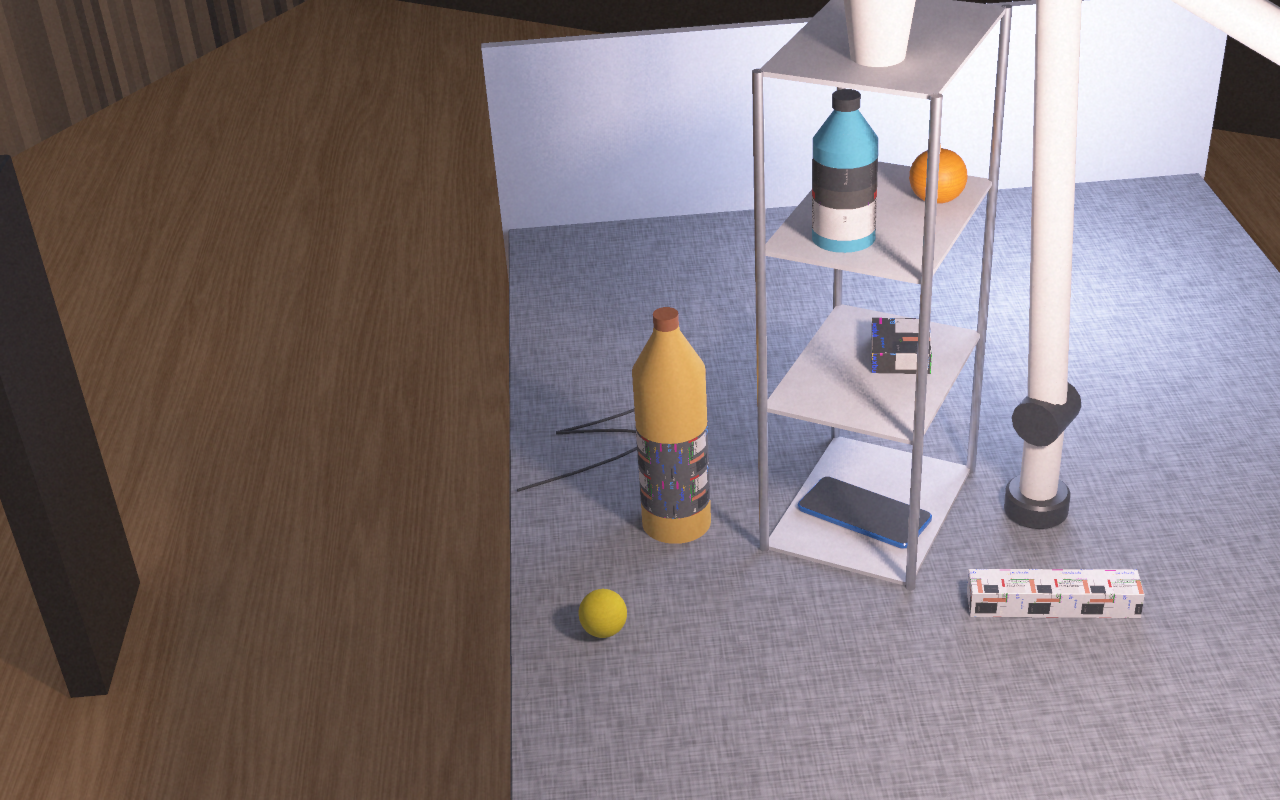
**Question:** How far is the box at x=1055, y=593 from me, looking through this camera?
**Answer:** 1.83 m

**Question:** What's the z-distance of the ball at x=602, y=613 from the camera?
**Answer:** 1.83 m

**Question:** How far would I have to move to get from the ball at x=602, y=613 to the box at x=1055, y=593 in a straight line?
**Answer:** 0.52 m

